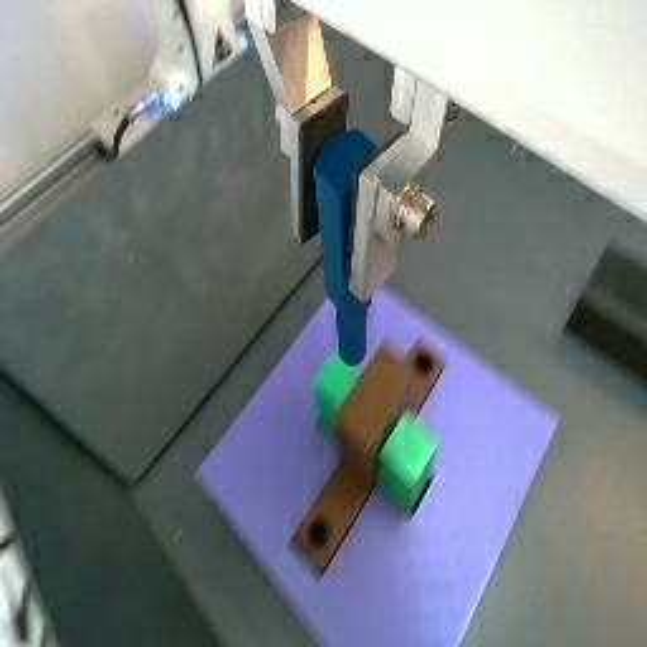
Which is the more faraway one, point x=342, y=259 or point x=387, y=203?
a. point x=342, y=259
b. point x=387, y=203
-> a. point x=342, y=259
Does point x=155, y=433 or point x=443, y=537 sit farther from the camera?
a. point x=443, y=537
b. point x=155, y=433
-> b. point x=155, y=433
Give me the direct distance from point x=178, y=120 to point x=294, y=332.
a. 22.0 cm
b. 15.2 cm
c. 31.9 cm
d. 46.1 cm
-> a. 22.0 cm
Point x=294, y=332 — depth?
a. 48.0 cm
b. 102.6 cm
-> a. 48.0 cm
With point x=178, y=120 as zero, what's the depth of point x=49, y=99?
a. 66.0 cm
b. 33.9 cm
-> b. 33.9 cm
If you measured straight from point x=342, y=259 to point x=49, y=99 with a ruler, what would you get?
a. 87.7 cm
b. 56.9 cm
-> a. 87.7 cm
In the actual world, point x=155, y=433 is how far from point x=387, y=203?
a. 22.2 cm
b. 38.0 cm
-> b. 38.0 cm
